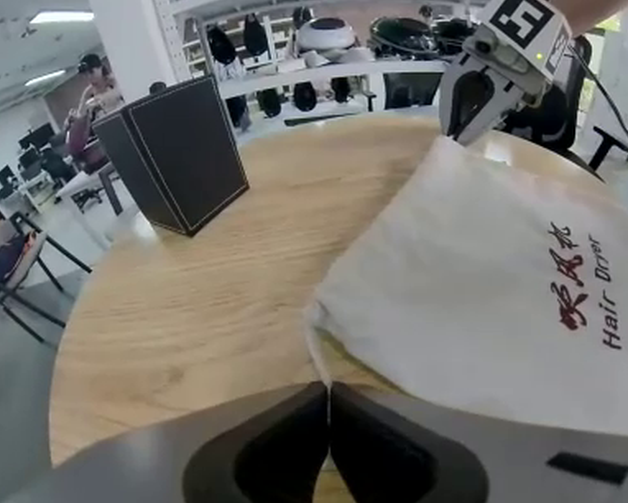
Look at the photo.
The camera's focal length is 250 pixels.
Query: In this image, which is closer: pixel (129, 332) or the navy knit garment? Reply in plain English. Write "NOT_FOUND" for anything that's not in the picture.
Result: NOT_FOUND
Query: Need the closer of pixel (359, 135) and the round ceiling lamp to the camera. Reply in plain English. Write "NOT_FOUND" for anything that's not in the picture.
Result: NOT_FOUND
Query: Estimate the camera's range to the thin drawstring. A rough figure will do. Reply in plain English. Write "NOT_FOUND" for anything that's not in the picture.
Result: Roughly 117 millimeters from the viewpoint.
